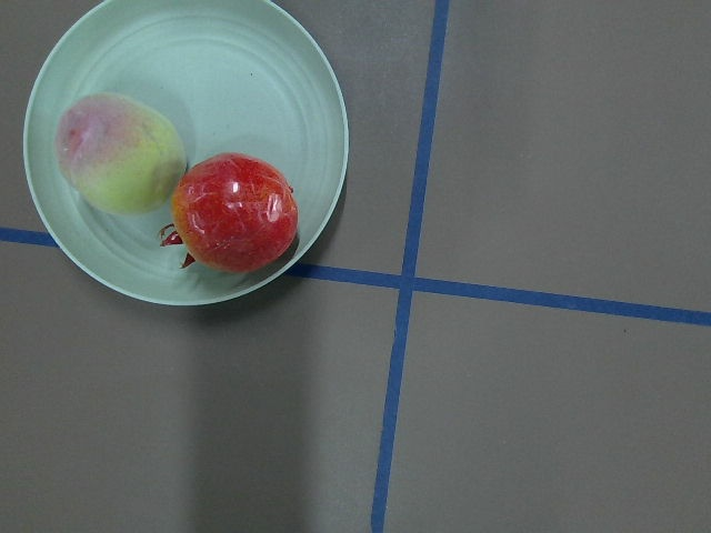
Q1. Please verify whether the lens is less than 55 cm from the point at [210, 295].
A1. Yes

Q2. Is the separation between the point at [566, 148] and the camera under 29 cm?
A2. No

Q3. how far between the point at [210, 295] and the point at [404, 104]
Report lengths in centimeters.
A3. Approx. 20.0 cm

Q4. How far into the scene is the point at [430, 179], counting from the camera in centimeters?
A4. Approx. 38.3 cm

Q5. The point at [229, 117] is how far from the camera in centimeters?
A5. Approx. 38.0 cm

